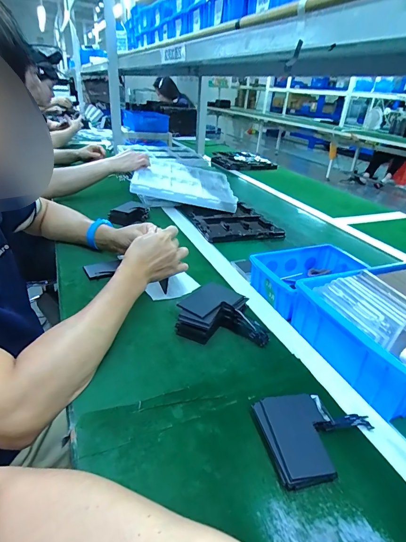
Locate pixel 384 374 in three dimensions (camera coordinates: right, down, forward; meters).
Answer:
(0.206, 0.118, 0.367)

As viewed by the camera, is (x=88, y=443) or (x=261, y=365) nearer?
(x=88, y=443)

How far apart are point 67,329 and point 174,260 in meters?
0.190

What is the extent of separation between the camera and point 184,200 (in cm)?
96.8

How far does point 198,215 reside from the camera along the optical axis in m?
0.953

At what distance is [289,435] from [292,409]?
0.032 metres

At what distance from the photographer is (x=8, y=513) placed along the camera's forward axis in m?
0.217

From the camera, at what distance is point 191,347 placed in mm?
463

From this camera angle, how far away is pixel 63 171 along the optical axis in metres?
0.951

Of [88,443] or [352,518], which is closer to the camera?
[352,518]

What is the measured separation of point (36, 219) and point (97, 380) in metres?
0.433

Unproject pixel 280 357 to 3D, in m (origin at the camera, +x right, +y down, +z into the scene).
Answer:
(0.109, 0.121, 0.453)

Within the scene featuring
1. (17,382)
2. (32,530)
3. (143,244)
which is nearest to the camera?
(32,530)

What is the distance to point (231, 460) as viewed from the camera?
32.5 cm

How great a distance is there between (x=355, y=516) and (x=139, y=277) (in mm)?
366

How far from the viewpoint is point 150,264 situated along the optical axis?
491mm

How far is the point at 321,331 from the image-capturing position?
1.519 feet

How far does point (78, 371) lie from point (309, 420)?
261 millimetres

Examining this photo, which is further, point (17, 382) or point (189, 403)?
point (189, 403)

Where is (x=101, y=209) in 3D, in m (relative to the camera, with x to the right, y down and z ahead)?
(-0.323, -0.198, 1.029)

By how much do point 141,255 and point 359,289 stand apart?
33.3 cm

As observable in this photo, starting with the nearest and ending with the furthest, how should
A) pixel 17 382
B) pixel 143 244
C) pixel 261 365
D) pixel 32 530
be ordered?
pixel 32 530 → pixel 17 382 → pixel 261 365 → pixel 143 244

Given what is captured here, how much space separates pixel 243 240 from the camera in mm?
841
